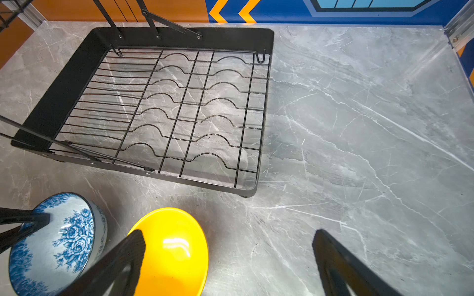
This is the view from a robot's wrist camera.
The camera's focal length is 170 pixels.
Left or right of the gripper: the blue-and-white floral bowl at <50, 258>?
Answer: left
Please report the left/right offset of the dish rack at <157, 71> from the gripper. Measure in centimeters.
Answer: 16.6 cm left
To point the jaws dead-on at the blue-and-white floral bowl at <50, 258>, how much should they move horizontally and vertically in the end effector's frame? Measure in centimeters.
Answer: 25.9 cm left, 15.9 cm down
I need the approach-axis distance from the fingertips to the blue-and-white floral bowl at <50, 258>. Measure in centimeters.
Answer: 8.4 cm
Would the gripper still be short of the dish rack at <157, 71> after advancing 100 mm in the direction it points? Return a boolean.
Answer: true
